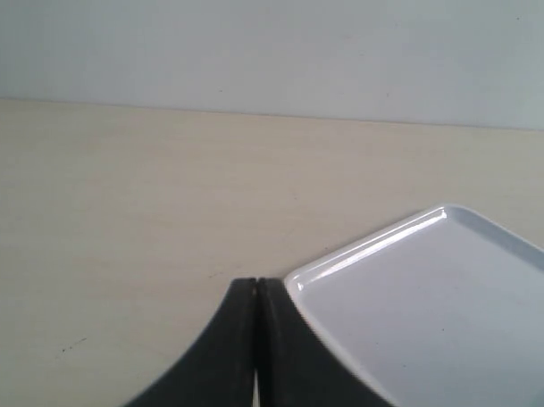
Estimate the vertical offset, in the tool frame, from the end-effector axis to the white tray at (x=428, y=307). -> down 14.7 cm
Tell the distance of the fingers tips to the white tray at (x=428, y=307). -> 29.6 cm
